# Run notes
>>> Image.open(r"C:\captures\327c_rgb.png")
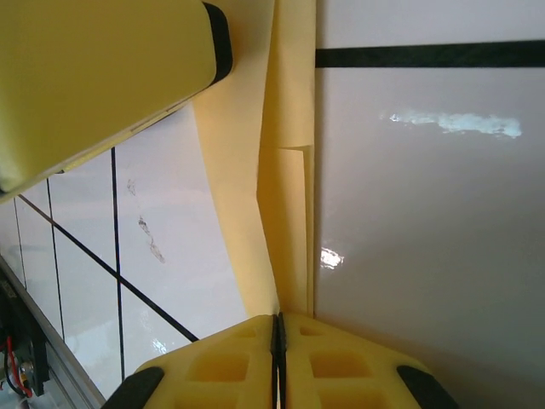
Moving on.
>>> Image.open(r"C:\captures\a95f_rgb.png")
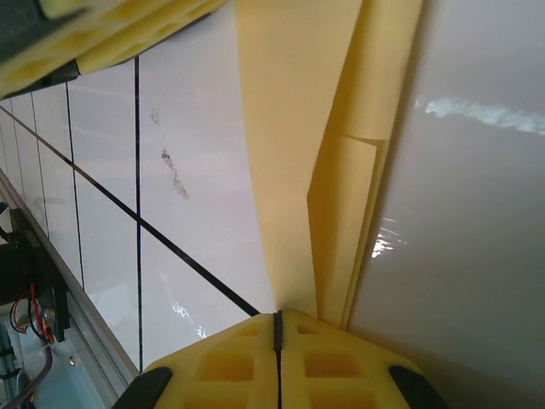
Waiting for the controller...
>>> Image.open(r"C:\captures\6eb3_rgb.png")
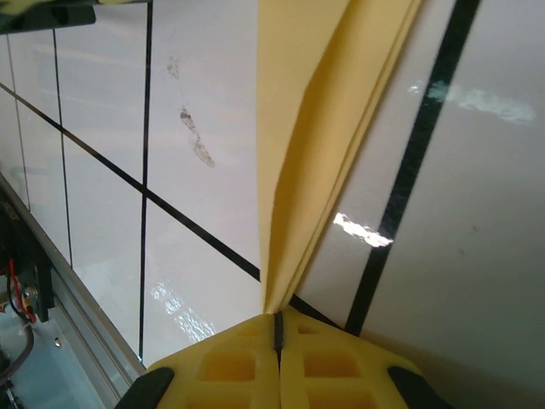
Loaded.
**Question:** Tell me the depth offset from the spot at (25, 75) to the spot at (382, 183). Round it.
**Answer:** -16 cm

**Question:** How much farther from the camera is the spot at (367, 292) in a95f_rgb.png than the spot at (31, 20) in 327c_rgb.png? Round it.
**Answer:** 3 cm

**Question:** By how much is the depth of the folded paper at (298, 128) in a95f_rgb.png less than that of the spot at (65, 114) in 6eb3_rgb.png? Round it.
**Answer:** 11 cm

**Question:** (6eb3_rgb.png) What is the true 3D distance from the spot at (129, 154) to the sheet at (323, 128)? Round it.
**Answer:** 10 cm

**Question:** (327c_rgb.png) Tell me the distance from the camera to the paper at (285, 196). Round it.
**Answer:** 9 cm

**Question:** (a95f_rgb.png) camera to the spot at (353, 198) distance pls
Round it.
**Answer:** 7 cm

